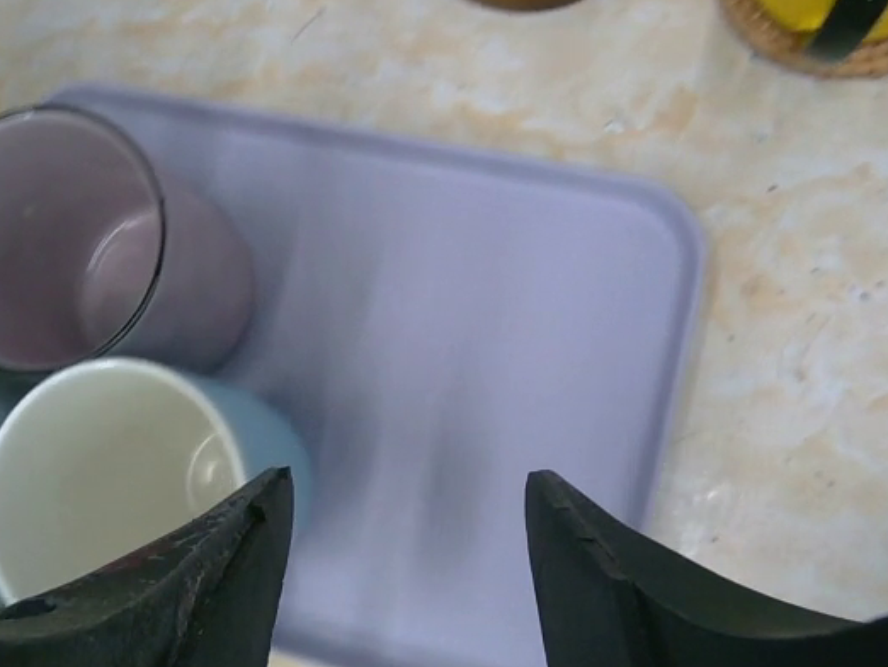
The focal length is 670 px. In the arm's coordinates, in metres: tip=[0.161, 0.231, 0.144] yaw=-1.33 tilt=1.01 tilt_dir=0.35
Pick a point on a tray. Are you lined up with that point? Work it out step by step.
Tray: at (461, 376)
Where the gripper would land if lowered vertically: (462, 486)
Gap right in the image ≈ 0.000 m
Gap up in the image ≈ 0.044 m
Image right, in the arm's axes = (cos(yaw), sin(yaw)) = (cos(-1.33), sin(-1.33)) = (0.238, -0.971)
Image up, in the arm's axes = (-sin(yaw), cos(yaw)) = (0.971, 0.238)
Move = gap right × image right + gap up × image up = 0.000 × (0.238, -0.971) + 0.044 × (0.971, 0.238) = (0.043, 0.010) m
Target = tip + move = (0.161, 0.231) + (0.043, 0.010) = (0.204, 0.241) m
Distance to move = √(0.043² + 0.010²) = 0.044 m
Lined up (within 0.02 m)? 0.044 ≥ 0.02, so no
